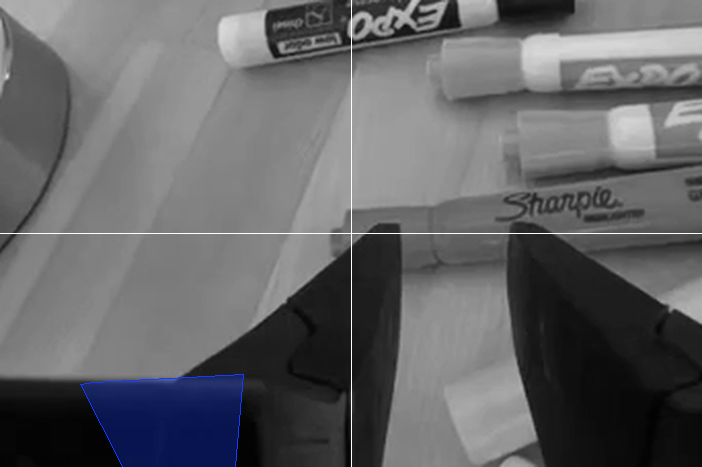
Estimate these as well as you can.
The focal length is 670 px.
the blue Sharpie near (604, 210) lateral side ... right
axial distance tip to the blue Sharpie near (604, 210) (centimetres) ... 4.9
